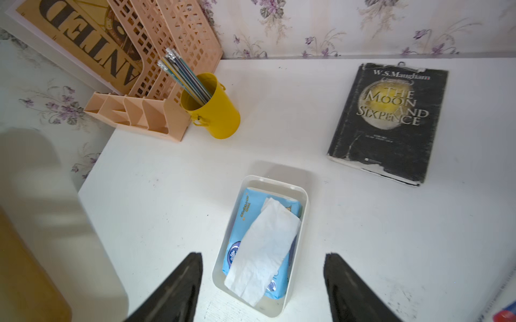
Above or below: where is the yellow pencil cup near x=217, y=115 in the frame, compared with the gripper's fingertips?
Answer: above
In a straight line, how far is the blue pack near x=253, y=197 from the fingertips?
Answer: approx. 22.4 cm
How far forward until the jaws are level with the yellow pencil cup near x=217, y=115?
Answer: approx. 33.0 cm
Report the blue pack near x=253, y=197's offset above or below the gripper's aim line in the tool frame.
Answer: 10.9 cm down
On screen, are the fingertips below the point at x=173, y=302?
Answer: no
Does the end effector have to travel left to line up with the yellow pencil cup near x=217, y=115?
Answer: yes
